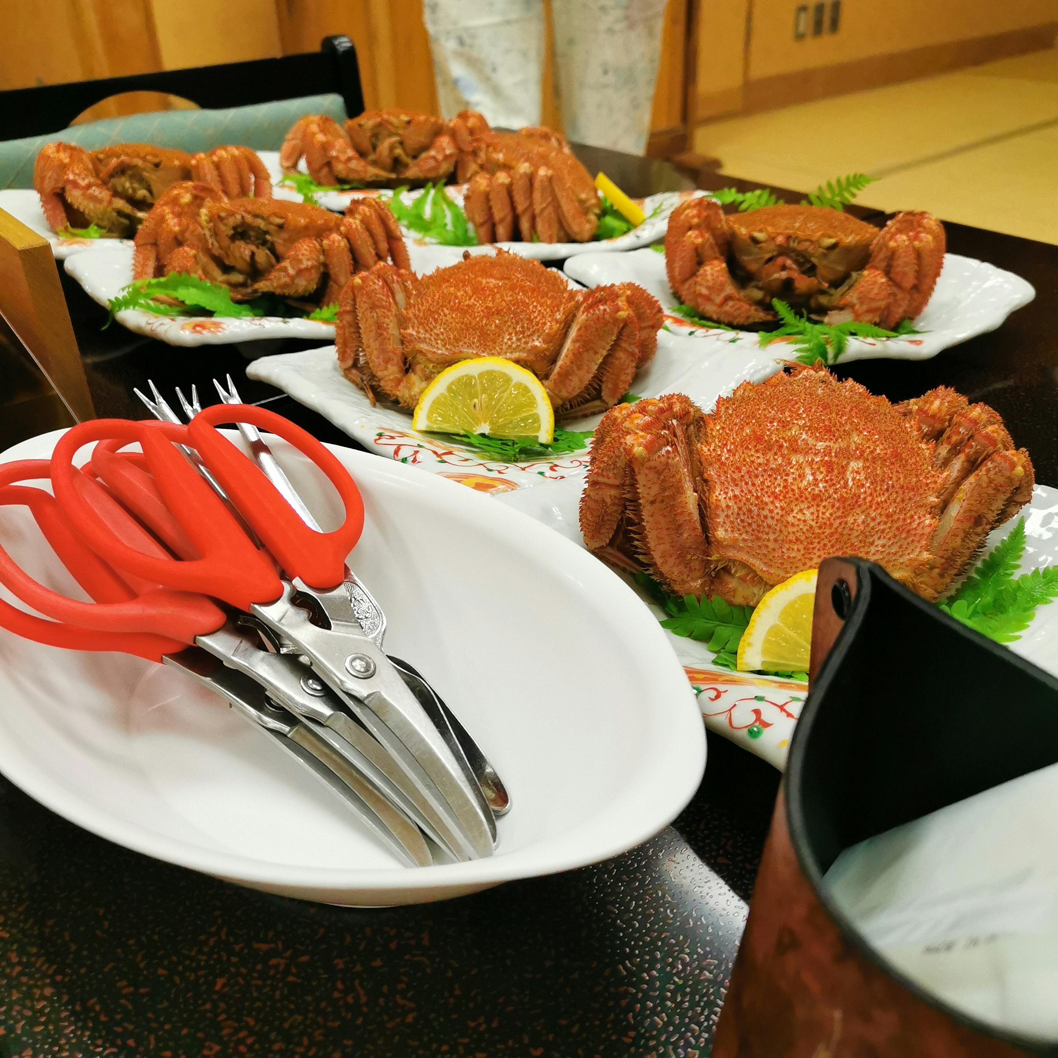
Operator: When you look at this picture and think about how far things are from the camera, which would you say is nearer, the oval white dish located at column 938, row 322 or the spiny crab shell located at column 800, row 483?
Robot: The spiny crab shell.
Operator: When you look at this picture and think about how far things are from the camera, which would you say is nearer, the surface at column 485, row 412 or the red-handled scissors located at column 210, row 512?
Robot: The red-handled scissors located at column 210, row 512.
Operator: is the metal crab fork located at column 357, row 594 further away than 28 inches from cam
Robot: Nope.
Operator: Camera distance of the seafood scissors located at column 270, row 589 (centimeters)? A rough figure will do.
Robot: 46 centimeters.
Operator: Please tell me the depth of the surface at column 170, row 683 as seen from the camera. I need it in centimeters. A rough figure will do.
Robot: 49 centimeters.
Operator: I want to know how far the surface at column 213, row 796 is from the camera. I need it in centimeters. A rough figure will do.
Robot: 46 centimeters.
